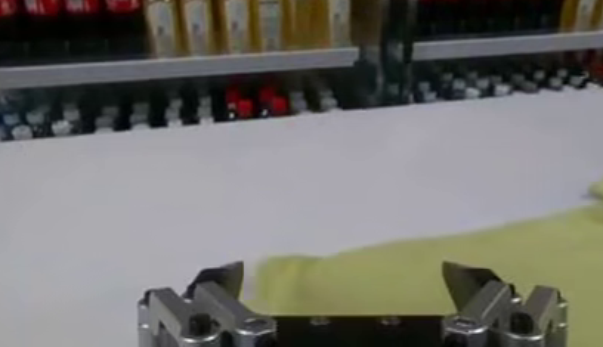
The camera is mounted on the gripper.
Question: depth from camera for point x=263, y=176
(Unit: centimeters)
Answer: I'd estimate 42.7 cm.

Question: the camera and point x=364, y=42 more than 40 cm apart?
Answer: yes

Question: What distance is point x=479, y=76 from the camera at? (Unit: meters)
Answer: Approximately 1.344 m.

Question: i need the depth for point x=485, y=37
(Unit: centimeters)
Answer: 110.4 cm.

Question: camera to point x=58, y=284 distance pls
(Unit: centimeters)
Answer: It's about 31.3 cm away.

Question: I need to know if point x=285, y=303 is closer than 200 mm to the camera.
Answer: no

